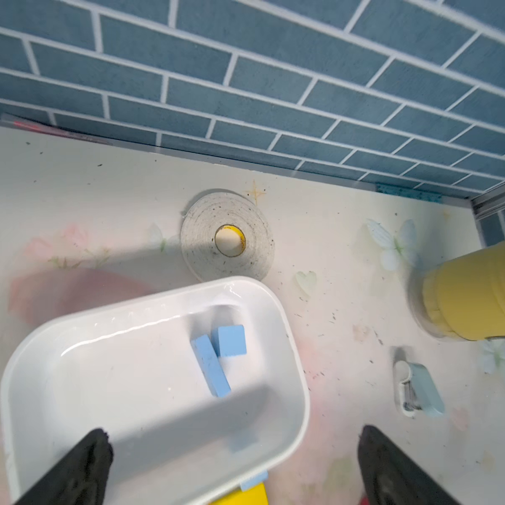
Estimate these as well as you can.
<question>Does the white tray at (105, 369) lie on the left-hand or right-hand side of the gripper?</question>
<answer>Left.</answer>
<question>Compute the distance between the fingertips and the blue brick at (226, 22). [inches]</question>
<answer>11.4 inches.</answer>
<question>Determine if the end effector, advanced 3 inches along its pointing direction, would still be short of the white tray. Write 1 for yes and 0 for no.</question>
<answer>1</answer>
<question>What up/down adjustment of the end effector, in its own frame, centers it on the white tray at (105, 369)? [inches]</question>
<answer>4.7 inches down.</answer>
